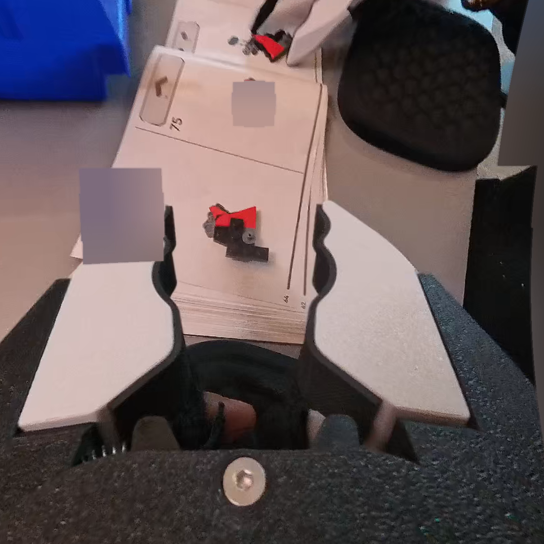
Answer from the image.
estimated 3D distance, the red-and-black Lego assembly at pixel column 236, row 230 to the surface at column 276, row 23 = 21.0 centimeters
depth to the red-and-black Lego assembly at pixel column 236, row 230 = 20.6 centimeters
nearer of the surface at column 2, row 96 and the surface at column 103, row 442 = the surface at column 103, row 442
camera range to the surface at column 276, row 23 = 28.9 centimeters
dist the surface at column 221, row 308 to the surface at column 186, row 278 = 2.6 centimeters
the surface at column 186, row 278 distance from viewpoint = 20.0 centimeters
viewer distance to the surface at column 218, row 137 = 23.1 centimeters
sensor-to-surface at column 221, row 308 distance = 20.0 centimeters
